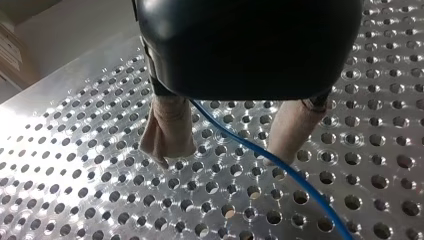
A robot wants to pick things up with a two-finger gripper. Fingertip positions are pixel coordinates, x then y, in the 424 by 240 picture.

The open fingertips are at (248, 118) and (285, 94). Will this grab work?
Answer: No

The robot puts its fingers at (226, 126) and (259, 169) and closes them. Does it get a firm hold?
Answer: No

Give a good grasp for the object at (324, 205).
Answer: [[229, 161], [266, 137]]

